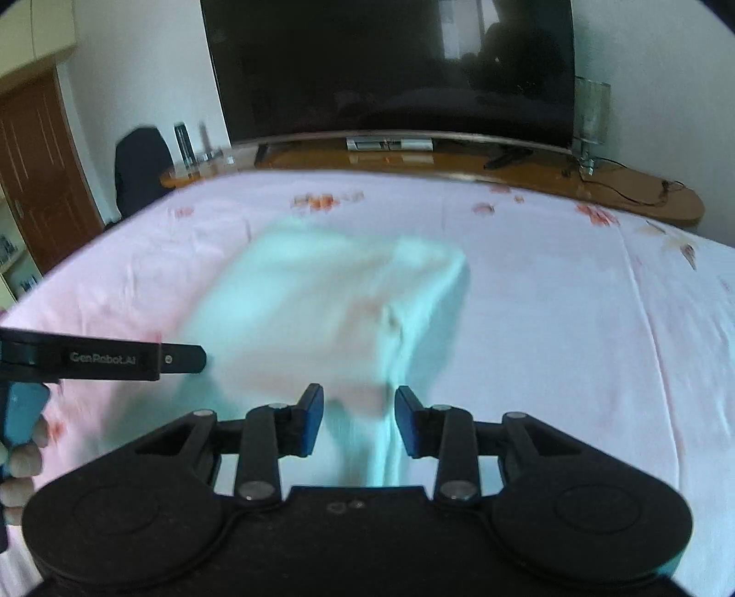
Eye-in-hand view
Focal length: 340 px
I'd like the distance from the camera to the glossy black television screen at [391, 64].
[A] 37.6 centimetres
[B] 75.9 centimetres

[B]

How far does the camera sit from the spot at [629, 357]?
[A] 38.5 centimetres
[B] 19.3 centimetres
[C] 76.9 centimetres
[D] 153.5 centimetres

[B]

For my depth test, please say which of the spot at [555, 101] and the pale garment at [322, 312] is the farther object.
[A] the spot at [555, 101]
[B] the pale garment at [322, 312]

[A]

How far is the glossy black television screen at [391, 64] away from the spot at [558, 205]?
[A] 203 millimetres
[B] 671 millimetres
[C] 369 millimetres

[B]

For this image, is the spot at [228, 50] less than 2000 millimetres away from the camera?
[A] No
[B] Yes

[B]

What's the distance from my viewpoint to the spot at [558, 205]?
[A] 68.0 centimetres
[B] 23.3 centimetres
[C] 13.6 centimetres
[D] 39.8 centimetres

[D]

